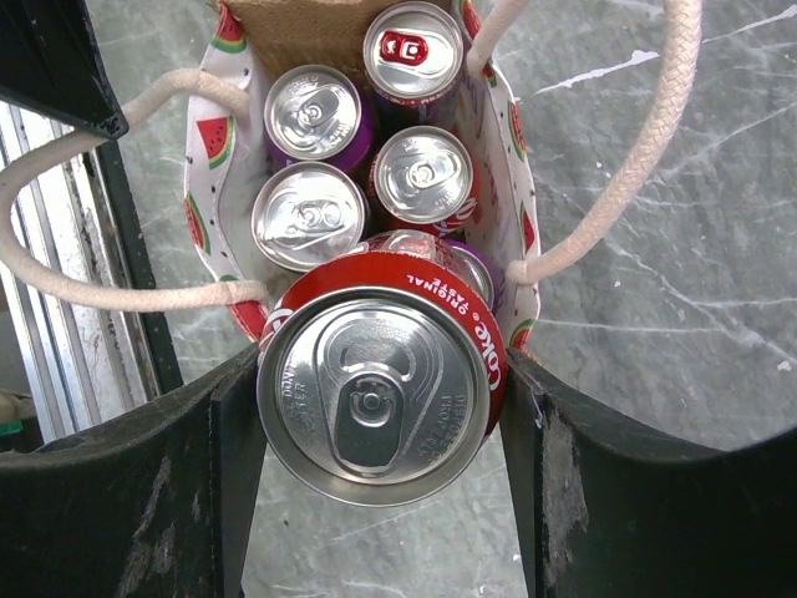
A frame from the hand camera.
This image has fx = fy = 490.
Query: How wide is the red cola can at (382,373) where the fingers would close on it?
(1) 23 cm
(2) 42 cm
(3) 6 cm
(4) 12 cm
Result: (3)
Query: What is the depth value of the purple can at (319,117)?
(1) 16 cm
(2) 45 cm
(3) 27 cm
Result: (3)
Query: Guess how far the red cola can at (382,373) is from the lens.
(1) 2 cm
(2) 12 cm
(3) 4 cm
(4) 7 cm
Result: (2)
